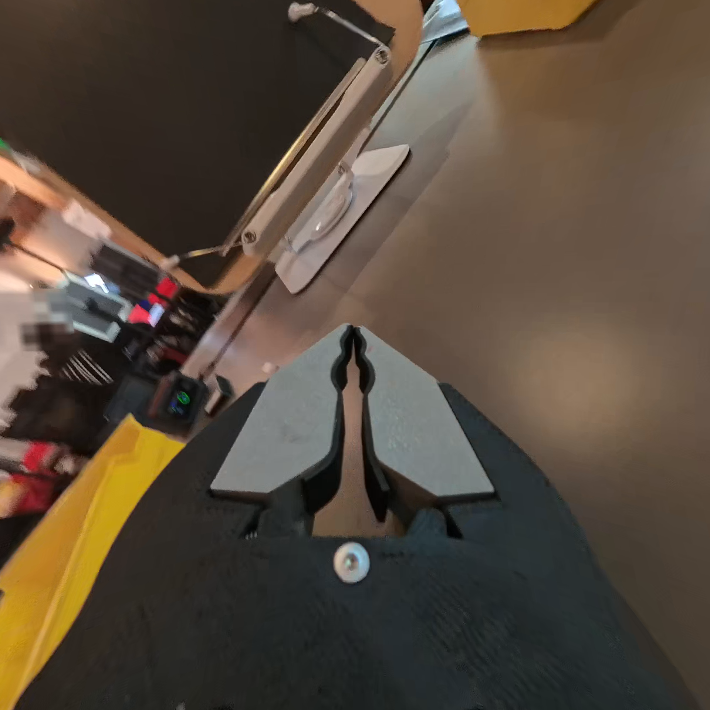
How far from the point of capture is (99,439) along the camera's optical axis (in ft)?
5.708

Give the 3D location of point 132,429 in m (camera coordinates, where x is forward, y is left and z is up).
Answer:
(0.201, 0.150, -0.050)

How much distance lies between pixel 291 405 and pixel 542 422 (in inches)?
4.15

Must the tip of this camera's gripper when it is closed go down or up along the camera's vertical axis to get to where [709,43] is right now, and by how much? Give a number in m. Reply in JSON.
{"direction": "up", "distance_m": 0.145}

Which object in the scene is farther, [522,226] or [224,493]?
[522,226]

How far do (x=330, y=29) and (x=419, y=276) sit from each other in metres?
0.242

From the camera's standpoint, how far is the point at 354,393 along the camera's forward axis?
214 millimetres

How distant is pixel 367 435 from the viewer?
0.255ft

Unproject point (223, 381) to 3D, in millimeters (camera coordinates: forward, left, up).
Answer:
(396, 175, -35)

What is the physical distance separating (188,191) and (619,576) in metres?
0.373

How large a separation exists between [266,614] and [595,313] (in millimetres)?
158

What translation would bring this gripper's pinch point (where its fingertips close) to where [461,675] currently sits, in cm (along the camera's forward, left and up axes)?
(-11.4, -1.4, -5.6)

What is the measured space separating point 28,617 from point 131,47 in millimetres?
479

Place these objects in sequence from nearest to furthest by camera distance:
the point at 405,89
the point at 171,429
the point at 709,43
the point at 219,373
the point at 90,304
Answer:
the point at 709,43, the point at 171,429, the point at 219,373, the point at 405,89, the point at 90,304

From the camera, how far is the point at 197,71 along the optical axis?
0.267m

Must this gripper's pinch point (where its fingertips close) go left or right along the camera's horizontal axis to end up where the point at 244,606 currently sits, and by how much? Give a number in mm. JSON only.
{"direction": "left", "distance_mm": 16}

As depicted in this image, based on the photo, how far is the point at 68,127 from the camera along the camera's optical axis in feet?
0.892

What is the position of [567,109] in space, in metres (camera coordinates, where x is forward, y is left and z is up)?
(0.202, -0.144, 0.166)

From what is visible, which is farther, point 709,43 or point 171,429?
point 171,429

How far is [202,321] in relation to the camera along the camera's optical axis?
268.2 centimetres

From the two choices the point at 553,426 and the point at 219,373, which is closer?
the point at 553,426

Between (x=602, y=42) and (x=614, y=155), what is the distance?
125 mm

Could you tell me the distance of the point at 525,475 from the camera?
0.068 meters

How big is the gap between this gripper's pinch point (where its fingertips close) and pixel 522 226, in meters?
0.124

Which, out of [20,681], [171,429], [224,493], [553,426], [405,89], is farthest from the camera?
[405,89]

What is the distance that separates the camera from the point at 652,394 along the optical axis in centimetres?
10.6

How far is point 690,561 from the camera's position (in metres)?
0.084
